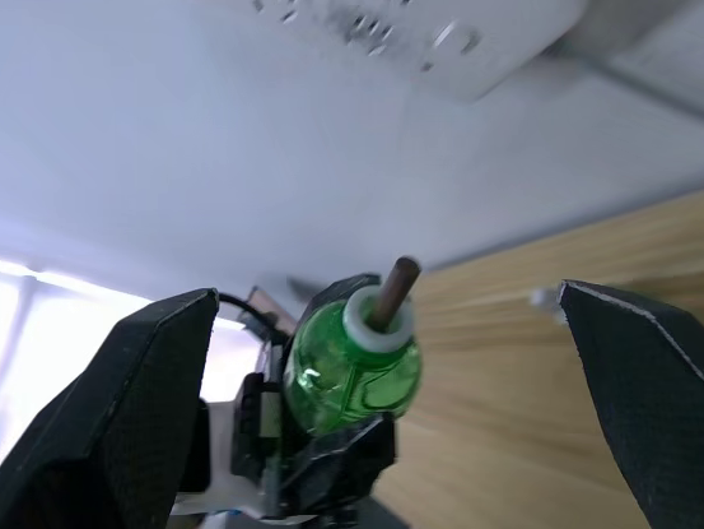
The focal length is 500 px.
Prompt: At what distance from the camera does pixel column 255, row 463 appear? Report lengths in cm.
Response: 21.2 cm, roughly.

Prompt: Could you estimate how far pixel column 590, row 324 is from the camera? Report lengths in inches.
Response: That's 3.7 in.

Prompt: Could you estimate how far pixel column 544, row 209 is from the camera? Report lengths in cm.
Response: About 46.2 cm.

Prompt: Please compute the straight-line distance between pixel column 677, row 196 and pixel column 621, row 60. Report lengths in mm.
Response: 152 mm

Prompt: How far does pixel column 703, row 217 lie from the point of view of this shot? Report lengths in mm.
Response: Somewhere near 301 mm.

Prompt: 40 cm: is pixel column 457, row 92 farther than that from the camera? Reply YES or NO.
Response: NO

